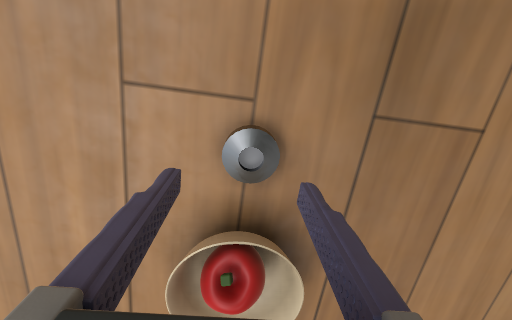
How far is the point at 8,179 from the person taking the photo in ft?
0.870

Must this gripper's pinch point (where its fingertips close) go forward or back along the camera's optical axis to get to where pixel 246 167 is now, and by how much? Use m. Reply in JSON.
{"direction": "forward", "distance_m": 0.086}

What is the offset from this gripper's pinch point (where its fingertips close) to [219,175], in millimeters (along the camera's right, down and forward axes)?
(-31, -1, 107)

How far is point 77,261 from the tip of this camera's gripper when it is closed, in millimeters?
102

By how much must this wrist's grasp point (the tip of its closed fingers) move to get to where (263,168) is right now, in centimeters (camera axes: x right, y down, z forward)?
(1.8, -1.0, 8.0)

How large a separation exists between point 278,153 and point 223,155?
0.185 feet

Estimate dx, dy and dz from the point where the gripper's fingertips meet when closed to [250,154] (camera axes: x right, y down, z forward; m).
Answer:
(0.005, -0.024, 0.082)

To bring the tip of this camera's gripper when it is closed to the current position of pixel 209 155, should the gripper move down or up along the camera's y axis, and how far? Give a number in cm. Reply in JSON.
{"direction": "up", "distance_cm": 2.3}

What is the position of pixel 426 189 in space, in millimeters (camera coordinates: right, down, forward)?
(205, 36, 291)

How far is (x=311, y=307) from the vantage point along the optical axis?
347 mm

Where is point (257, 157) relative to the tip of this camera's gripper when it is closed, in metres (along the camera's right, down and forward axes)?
(0.012, -0.021, 0.083)

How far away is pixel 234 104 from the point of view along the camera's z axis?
0.817ft

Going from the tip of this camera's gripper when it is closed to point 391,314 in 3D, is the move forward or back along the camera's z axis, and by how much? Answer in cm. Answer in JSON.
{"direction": "back", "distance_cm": 9.4}

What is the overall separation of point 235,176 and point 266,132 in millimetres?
56

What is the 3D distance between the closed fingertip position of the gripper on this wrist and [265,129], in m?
0.105

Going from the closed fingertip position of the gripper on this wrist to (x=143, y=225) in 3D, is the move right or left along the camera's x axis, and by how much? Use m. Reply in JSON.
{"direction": "left", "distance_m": 0.036}

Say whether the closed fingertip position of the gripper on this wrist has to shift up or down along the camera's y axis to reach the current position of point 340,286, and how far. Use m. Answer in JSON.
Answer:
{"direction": "down", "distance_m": 0.031}

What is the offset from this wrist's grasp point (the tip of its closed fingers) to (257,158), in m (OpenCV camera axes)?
(0.012, -0.020, 0.083)

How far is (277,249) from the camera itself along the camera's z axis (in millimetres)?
256

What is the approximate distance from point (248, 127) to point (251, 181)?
0.057 metres
